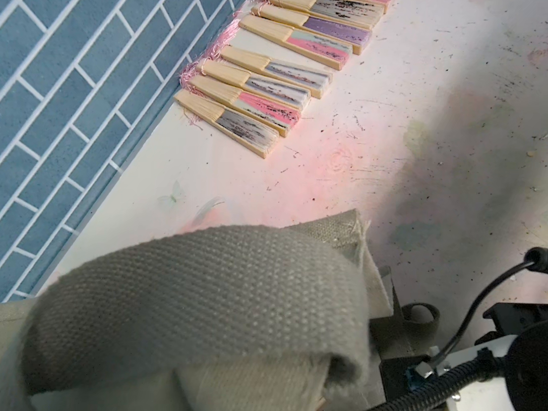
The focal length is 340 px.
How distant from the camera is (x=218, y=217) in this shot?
0.457 meters

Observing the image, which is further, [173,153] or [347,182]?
[173,153]

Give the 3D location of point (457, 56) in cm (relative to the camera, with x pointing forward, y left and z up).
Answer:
(46.0, -22.3, 16.5)

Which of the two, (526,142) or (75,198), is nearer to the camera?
(526,142)

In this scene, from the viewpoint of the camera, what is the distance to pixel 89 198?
21.47 inches

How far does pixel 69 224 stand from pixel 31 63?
0.725 ft

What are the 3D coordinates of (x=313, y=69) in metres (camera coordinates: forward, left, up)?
(0.512, -0.054, 0.172)

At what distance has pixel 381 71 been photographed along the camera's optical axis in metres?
0.485

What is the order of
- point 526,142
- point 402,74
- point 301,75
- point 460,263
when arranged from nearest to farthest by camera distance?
point 460,263, point 526,142, point 402,74, point 301,75

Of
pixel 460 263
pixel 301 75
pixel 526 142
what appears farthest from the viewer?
pixel 301 75

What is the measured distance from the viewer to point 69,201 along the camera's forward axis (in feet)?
1.714

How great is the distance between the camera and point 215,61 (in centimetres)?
58.0

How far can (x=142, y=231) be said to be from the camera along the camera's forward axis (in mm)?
482

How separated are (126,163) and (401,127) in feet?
1.353

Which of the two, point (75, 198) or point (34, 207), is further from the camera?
point (75, 198)

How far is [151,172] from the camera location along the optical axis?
526 millimetres

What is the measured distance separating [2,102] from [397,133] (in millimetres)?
481

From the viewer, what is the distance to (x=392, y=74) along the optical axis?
477 millimetres

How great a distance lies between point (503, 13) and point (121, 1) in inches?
19.17

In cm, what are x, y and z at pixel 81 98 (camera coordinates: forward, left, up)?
(48.9, 27.2, 13.7)

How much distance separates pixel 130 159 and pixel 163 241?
528 mm

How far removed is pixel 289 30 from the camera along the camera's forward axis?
0.562 meters

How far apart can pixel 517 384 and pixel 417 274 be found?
0.229 metres
